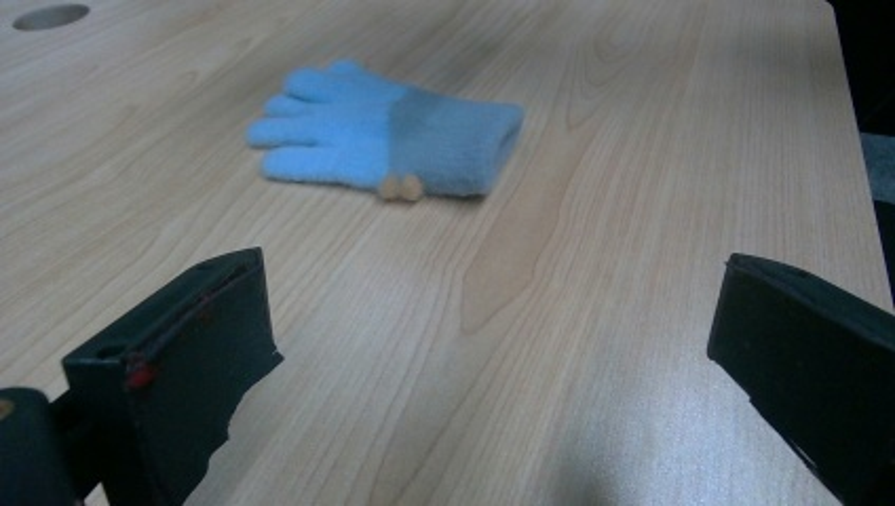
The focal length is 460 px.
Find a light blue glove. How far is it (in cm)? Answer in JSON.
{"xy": [359, 131], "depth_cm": 20.7}
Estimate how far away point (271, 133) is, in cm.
21.6
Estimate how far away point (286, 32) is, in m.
0.310
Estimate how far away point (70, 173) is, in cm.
21.1
